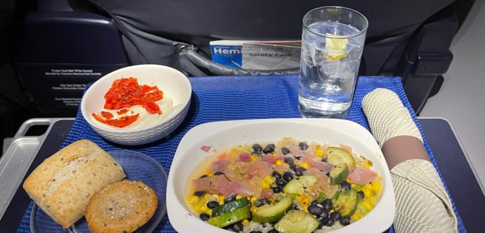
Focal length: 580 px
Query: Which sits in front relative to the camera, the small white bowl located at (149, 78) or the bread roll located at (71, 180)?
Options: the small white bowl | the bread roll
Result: the bread roll
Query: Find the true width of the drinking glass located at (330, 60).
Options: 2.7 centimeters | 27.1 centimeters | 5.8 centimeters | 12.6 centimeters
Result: 5.8 centimeters
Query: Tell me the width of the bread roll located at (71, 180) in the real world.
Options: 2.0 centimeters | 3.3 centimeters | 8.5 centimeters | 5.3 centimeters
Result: 5.3 centimeters
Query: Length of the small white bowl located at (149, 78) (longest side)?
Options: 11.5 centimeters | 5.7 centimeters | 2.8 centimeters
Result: 11.5 centimeters
